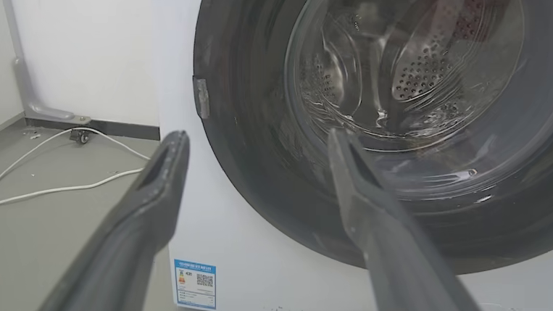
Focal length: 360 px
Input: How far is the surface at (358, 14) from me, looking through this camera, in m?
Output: 0.398 m
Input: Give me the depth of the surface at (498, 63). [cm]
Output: 41.3 cm
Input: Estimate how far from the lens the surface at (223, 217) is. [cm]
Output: 53.3 cm
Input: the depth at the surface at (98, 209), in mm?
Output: 920 mm
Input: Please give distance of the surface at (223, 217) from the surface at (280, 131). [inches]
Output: 6.9 in
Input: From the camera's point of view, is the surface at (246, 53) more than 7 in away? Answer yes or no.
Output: yes
